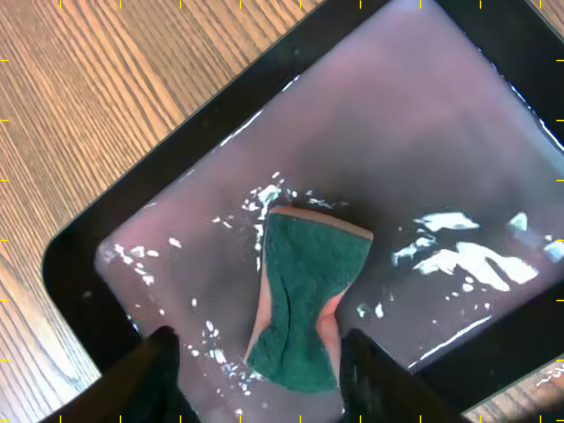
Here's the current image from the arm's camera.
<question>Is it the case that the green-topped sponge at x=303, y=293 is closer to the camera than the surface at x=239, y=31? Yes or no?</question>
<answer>Yes</answer>
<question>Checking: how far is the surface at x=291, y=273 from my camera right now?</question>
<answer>7.7 inches</answer>
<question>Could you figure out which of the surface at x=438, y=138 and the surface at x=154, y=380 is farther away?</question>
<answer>The surface at x=438, y=138</answer>
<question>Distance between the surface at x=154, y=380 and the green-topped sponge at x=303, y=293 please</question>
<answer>5.0 inches</answer>
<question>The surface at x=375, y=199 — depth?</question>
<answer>8.5 inches</answer>
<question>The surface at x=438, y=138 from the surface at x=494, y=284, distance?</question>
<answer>3.3 inches</answer>
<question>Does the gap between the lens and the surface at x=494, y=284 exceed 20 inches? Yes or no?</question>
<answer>No</answer>
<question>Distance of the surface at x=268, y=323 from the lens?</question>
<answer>8.0 inches</answer>
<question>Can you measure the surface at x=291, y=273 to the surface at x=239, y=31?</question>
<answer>5.8 inches</answer>
